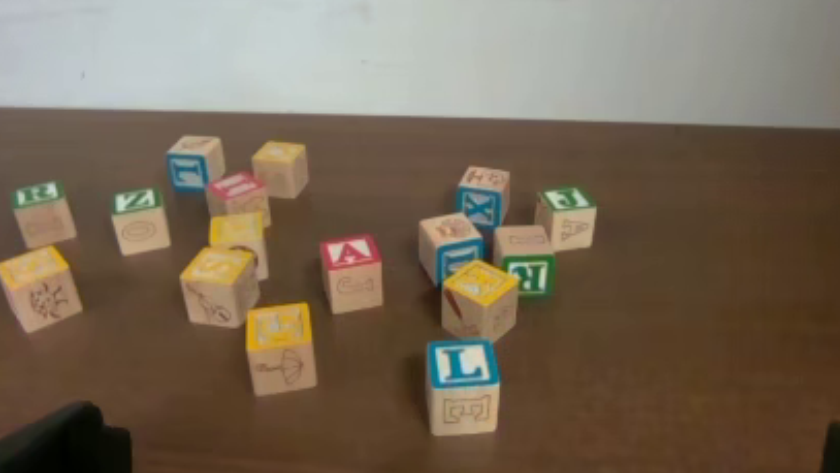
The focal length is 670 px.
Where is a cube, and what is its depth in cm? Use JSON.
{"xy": [459, 362], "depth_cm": 30.1}
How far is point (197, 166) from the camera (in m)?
0.489
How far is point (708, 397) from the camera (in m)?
0.328
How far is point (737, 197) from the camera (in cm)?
50.6
